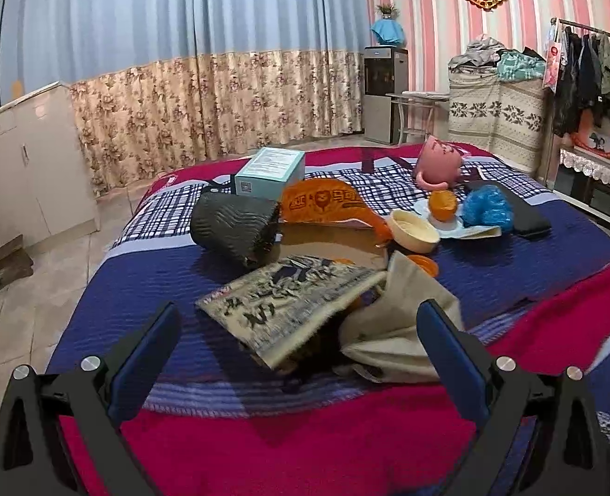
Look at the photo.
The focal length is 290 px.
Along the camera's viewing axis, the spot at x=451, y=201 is 326 mm out.
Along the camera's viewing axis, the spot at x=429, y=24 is 1962 mm out.
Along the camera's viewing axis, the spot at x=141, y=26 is 1388 mm out.
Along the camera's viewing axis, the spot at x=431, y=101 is 2196 mm out.
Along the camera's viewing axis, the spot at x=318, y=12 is 2093 mm out.
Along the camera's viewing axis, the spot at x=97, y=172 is 1704 mm out.
